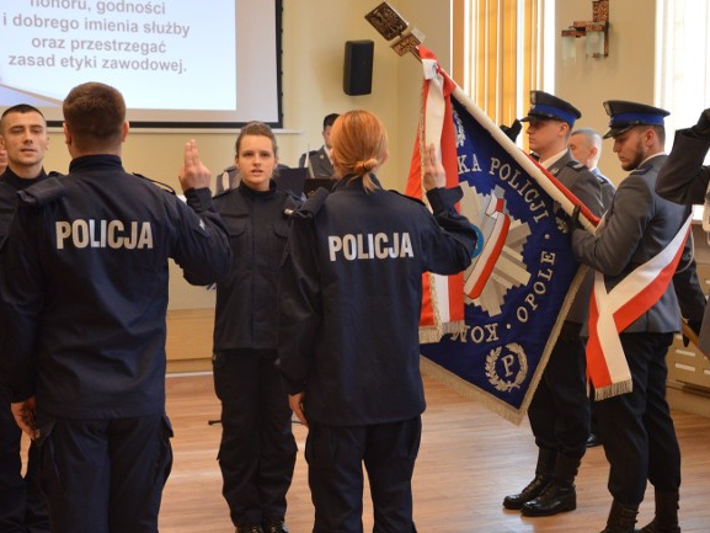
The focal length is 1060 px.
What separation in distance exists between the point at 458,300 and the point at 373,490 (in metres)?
0.91

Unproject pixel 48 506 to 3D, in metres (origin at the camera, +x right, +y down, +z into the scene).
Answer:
(-0.75, 0.58, 2.60)

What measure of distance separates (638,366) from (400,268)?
4.39ft

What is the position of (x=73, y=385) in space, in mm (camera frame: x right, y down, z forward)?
(-665, 282, 2522)

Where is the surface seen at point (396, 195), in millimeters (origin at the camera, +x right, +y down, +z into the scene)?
(113, -193, 2876)

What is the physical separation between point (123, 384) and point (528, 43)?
5518 millimetres

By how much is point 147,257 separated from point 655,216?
1.88 metres

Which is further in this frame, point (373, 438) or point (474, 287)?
point (474, 287)

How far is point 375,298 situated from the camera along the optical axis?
9.19 ft

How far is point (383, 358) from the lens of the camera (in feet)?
9.18

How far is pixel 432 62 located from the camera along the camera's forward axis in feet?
10.9

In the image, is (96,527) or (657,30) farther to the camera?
(657,30)

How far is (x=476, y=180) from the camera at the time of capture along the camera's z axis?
12.0 ft

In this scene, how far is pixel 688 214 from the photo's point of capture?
149 inches

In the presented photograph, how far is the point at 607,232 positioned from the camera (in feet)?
11.7

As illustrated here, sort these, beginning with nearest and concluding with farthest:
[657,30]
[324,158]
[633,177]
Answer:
[633,177]
[657,30]
[324,158]

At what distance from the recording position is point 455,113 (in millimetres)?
3588

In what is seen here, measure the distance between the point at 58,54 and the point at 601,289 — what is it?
5.61 meters

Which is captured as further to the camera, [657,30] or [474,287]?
[657,30]

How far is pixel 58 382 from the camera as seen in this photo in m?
2.54

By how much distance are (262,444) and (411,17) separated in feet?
19.3

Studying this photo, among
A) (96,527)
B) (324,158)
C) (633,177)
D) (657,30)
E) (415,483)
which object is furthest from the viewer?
(324,158)

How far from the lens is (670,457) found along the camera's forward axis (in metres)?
3.82
